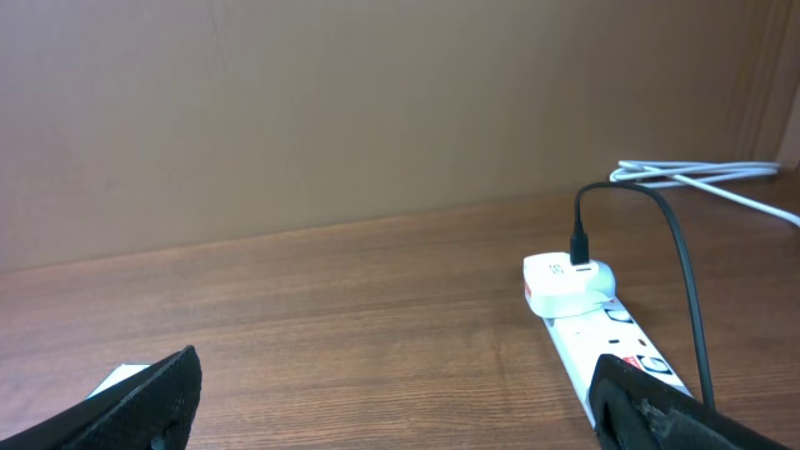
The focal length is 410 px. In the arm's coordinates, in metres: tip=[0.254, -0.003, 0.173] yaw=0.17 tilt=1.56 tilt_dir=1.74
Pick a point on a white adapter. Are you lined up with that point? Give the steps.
White adapter: at (570, 295)
Where the gripper would land if lowered straight down: below the image
Offset right in the image ≈ 0.118 m
Offset up in the image ≈ 0.197 m
Image right, in the arm's axes = (cos(yaw), sin(yaw)) = (cos(0.17), sin(0.17)) = (0.986, 0.169)
Image up, in the arm's axes = (-sin(yaw), cos(yaw)) = (-0.169, 0.986)
Move = offset right × image right + offset up × image up = 0.118 × (0.986, 0.169) + 0.197 × (-0.169, 0.986) = (0.083, 0.214) m
New position = tip + move = (0.254, -0.003) + (0.083, 0.214) = (0.337, 0.211) m
Length of the move = √(0.083² + 0.214²) = 0.230 m
Lined up (within 0.02 m)? 0.230 ≥ 0.02, so no
